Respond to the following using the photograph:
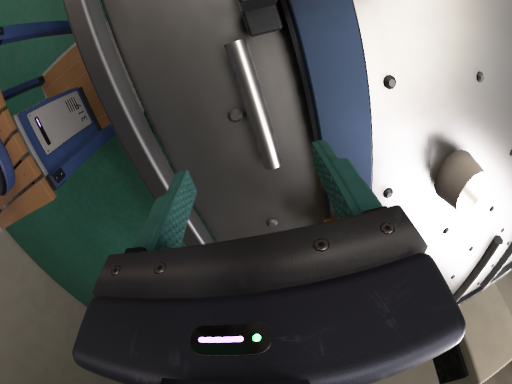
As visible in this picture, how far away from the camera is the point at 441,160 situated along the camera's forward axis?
33.5cm

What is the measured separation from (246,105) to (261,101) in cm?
1.9

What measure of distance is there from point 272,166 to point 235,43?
173 mm

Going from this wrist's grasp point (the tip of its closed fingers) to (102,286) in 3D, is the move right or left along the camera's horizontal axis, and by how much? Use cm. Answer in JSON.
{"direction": "left", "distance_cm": 5.1}

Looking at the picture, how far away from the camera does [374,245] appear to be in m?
0.054

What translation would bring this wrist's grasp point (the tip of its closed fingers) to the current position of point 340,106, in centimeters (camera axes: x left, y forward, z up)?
(-10.9, 9.7, 8.9)

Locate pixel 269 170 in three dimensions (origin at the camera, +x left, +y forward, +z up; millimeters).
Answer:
(-21, 349, 34)

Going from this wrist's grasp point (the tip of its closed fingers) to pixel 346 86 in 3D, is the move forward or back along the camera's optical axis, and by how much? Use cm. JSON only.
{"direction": "forward", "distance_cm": 8.1}

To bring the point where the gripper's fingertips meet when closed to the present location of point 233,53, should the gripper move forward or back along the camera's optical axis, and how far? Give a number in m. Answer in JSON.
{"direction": "forward", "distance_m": 0.071}

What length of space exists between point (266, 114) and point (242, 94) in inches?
1.59

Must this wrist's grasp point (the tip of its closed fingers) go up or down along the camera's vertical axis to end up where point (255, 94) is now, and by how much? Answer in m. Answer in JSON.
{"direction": "up", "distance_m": 0.102}

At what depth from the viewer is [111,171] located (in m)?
1.312

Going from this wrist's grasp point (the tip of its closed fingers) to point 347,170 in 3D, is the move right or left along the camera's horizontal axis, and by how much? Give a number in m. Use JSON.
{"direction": "right", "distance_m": 0.050}

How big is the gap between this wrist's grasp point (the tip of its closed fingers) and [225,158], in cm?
19.1

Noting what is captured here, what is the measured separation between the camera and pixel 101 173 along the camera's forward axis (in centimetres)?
131.7

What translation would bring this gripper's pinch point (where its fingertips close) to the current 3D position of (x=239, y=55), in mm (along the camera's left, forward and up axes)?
(15, 72, 141)

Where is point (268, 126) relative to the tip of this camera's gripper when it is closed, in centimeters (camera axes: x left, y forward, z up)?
(-2.0, 13.0, 6.9)

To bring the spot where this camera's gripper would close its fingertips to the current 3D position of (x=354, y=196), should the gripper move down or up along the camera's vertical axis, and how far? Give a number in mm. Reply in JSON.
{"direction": "down", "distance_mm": 19}

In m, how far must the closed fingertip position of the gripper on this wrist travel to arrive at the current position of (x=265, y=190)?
0.221

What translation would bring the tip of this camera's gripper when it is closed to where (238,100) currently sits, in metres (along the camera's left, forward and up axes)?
(0.020, 0.131, 0.107)
